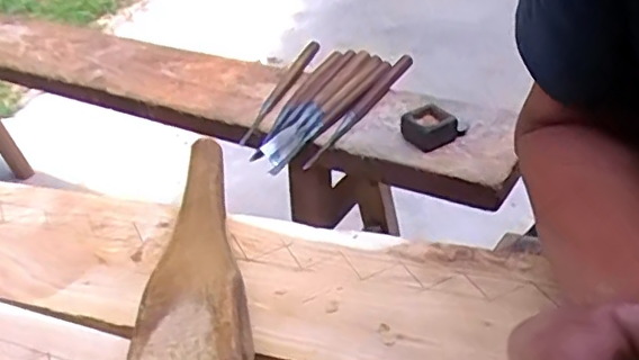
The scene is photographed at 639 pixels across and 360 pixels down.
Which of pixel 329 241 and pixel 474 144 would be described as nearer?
pixel 329 241

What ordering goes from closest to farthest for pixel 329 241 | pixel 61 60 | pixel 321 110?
pixel 329 241
pixel 321 110
pixel 61 60

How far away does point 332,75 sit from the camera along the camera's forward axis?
864mm

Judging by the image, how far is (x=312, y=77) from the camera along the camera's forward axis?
0.875m

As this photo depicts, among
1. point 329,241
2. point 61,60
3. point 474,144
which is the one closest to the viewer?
point 329,241

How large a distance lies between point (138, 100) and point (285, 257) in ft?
1.857

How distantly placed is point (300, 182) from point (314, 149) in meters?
0.112

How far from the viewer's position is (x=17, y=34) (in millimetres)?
1148

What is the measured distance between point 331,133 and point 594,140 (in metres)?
0.439

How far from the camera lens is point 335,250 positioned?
0.445 meters

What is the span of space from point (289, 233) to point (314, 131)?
313mm

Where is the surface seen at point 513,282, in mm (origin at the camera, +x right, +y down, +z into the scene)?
(123, 65, 409)

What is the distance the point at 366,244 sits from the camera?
45.1cm

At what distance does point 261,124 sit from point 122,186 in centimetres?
60.1

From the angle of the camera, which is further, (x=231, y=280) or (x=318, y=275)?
(x=318, y=275)

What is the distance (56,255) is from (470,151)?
1.420ft

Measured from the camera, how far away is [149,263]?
1.536ft

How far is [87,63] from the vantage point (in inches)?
40.22

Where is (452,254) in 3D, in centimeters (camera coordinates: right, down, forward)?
(9.0, 5.1, 43.6)

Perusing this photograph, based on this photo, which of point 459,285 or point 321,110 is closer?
point 459,285

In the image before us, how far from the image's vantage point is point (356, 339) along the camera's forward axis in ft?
1.272

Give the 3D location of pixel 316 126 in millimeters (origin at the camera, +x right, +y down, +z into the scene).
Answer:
(-3, -64, 768)

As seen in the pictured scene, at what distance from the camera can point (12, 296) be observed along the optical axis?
1.485 ft
